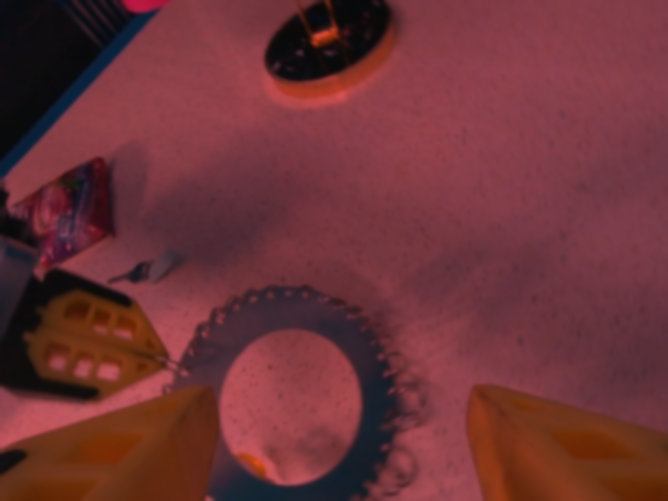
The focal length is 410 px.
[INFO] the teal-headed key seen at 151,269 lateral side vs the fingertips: left
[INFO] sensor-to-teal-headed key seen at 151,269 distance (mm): 404
